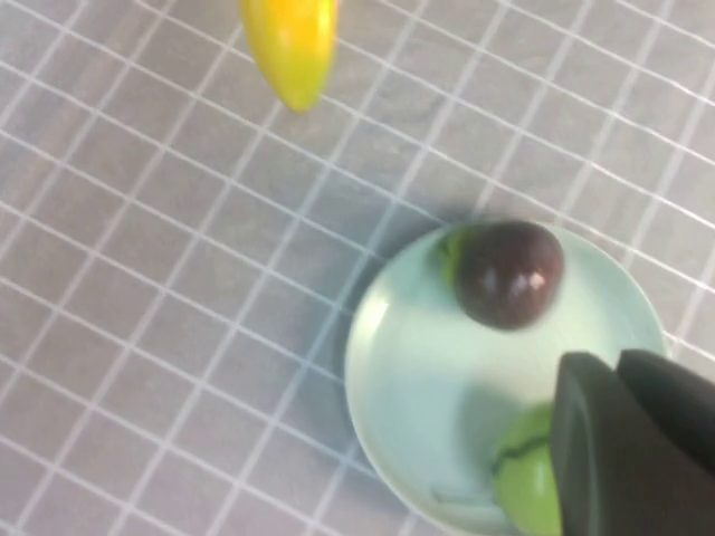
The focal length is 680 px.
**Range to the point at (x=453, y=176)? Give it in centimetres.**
That's 44.9 centimetres.

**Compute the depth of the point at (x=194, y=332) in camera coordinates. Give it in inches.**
About 16.3 inches from the camera.

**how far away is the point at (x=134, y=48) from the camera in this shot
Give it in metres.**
0.458 metres.

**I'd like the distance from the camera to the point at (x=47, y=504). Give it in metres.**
The depth is 0.388 metres.

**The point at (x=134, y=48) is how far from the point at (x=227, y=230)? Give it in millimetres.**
About 143 millimetres.

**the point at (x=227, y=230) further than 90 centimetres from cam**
no

